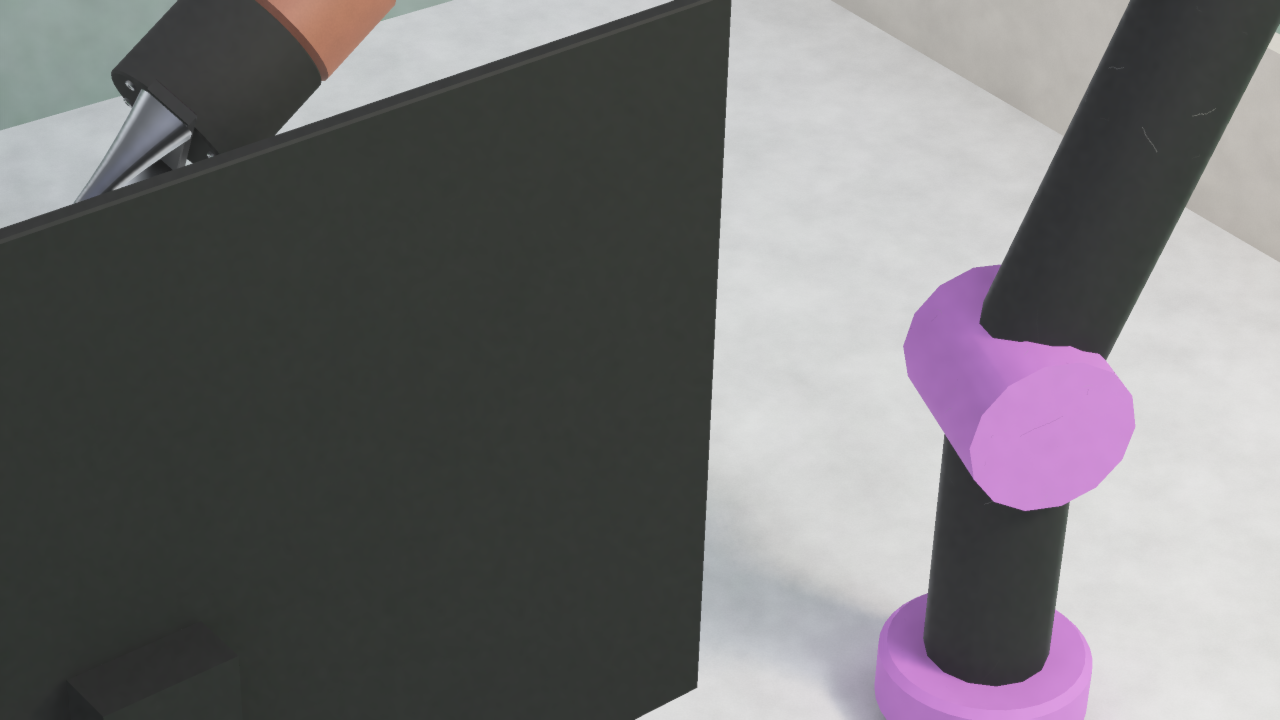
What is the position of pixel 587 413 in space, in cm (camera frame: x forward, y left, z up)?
(112.4, 2.1, -2.1)

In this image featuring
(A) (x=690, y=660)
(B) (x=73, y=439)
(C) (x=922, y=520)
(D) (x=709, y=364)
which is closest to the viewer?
(B) (x=73, y=439)

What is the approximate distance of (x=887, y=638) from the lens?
56.30 inches

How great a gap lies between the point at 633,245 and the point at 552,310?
0.137 feet

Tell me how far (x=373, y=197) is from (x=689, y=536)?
0.266m

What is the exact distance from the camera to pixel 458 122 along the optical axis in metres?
1.010

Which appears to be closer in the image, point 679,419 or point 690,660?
point 679,419

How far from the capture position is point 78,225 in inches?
36.30

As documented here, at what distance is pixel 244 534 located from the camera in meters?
1.033

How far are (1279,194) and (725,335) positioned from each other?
367 mm

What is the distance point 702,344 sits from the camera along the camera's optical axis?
3.776ft

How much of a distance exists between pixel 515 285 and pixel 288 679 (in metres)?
0.172

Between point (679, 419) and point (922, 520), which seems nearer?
point (679, 419)

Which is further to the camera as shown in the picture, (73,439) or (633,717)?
(633,717)

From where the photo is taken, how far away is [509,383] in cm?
108.7

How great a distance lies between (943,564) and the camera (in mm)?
1382

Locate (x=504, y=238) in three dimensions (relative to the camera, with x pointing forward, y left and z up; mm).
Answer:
(1051, 50, 45)

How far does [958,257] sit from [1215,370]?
0.188m

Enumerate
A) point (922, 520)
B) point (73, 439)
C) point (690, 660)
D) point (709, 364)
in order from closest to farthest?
point (73, 439) < point (709, 364) < point (690, 660) < point (922, 520)

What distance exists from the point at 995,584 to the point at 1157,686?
0.471 feet

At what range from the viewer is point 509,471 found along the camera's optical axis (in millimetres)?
1110

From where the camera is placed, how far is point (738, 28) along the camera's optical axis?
207.0 centimetres

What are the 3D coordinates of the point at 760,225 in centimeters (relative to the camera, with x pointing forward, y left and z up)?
(183.6, -7.7, 8.6)
